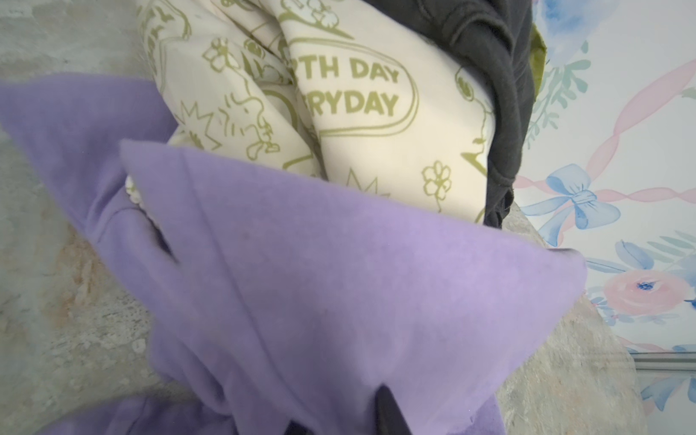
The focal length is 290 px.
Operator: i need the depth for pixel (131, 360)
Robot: 135 millimetres
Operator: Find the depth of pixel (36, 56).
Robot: 154 millimetres
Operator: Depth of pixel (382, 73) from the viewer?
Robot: 125 millimetres
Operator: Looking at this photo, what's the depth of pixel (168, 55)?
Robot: 120 millimetres
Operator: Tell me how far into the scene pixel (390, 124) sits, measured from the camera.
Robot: 121 millimetres
